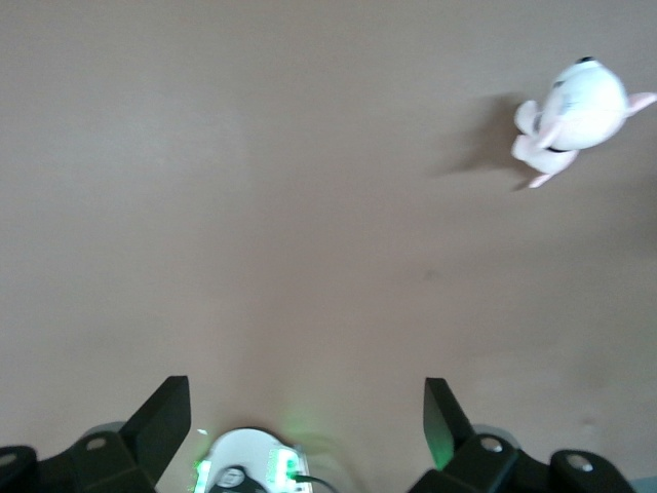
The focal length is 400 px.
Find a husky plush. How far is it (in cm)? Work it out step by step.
Location: (587, 107)
Edge pixels: (552, 89), (595, 144)
Apparent span = √((595 - 552)² + (144 - 89)²) = 70 px
True span ≈ 9.4 cm
Distance = focal length × true span / apparent span = 400 × 9.4 / 70 = 53.7 cm
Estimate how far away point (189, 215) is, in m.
0.67
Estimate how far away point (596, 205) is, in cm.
69.6
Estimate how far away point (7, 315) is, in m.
0.70
